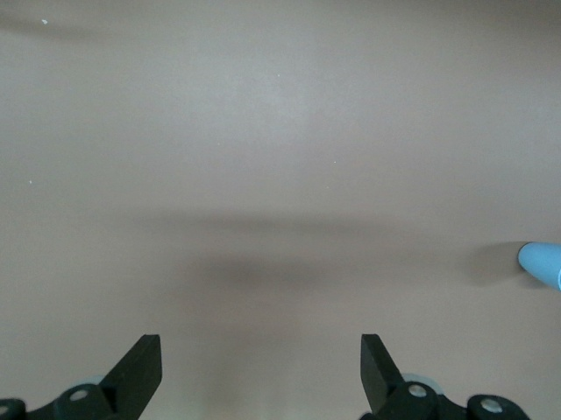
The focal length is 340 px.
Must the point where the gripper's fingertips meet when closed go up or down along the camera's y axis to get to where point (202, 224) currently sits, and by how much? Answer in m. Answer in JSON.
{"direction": "up", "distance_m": 0.044}

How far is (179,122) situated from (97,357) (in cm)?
45.6

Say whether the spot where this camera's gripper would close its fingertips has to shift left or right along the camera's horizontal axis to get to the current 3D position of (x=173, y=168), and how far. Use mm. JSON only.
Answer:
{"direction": "left", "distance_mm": 167}

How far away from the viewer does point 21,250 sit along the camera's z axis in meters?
0.567

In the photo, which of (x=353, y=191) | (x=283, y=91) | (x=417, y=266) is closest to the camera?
(x=283, y=91)

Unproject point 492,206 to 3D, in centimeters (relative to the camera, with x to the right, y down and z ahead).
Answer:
(37.4, -1.2, 60.4)

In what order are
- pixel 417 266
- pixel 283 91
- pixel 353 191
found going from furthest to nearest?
pixel 417 266, pixel 353 191, pixel 283 91

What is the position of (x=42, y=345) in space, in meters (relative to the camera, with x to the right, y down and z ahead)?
(-0.436, 0.239, 0.610)

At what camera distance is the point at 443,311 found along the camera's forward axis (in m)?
0.648

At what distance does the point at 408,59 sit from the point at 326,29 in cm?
14.0

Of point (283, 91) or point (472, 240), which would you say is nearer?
point (283, 91)

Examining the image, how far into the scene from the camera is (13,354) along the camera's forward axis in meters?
0.611

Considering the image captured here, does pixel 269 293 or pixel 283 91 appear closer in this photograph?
pixel 283 91

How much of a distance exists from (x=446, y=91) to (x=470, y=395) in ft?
2.001

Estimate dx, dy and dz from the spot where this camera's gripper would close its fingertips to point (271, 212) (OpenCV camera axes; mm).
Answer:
(-10, -65, 416)

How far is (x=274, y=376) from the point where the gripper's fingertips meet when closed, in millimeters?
556

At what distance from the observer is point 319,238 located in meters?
0.597

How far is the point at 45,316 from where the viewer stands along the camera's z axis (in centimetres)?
59.7

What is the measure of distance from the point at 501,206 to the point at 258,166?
440 millimetres

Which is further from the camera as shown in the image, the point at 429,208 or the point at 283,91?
the point at 429,208

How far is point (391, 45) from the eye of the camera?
1.734 feet

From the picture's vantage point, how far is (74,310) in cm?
59.8

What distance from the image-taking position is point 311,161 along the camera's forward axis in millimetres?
564

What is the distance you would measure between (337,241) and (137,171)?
35.6 centimetres

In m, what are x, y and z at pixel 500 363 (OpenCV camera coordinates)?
(0.441, 0.305, 0.685)

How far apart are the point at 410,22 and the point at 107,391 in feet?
1.973

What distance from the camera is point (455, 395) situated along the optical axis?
695 mm
